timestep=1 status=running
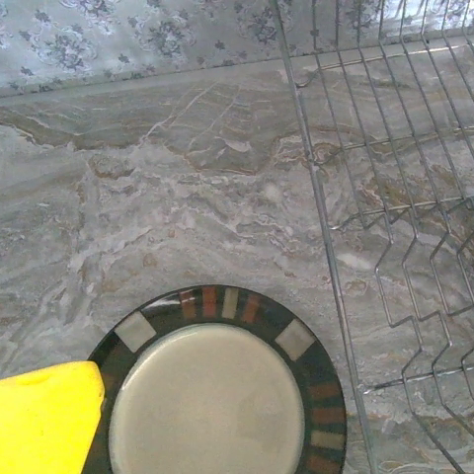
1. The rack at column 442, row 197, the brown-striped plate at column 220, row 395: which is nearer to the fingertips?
the brown-striped plate
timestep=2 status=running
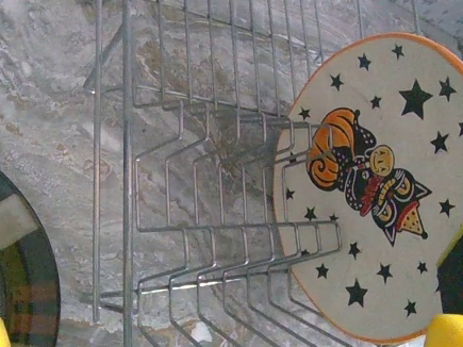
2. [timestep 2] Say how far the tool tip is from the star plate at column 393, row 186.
23.8cm
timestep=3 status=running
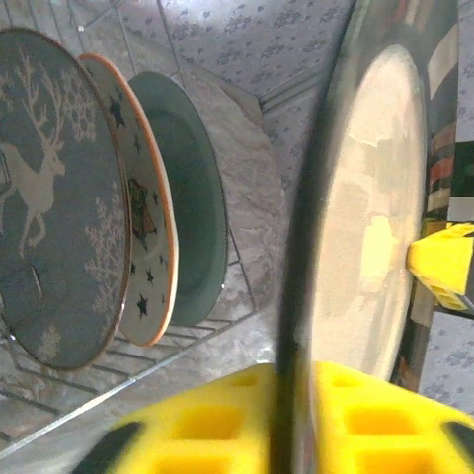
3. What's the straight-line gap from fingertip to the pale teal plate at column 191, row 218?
20.9cm
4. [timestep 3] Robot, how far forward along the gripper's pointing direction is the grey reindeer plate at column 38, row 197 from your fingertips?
17.8cm
